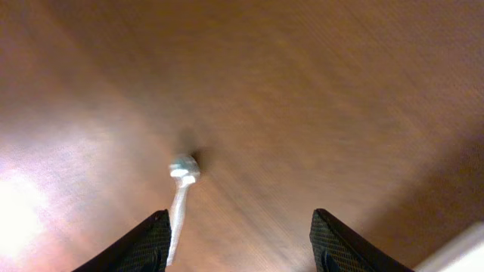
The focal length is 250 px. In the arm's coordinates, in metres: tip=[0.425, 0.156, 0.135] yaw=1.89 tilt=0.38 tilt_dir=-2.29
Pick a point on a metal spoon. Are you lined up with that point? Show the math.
Metal spoon: pixel (184, 167)
Where the gripper would land: (272, 154)
Error right in the picture ~ -0.084 m
Error up in the picture ~ -0.014 m
Picture right, in the arm's axes = (cos(yaw), sin(yaw)) = (cos(1.89), sin(1.89)) = (-0.314, 0.949)
Picture up, in the arm's axes = (-sin(yaw), cos(yaw)) = (-0.949, -0.314)
Move = error right * picture right + error up * picture up = -0.084 * (-0.314, 0.949) + (-0.014) * (-0.949, -0.314) = (0.040, -0.075) m
New position = tip + move = (0.425, 0.156) + (0.040, -0.075) = (0.465, 0.081) m
Distance to move = sqrt(0.040**2 + (-0.075)**2) = 0.085 m
Lined up (within 0.02 m)? 0.085 >= 0.02, so no
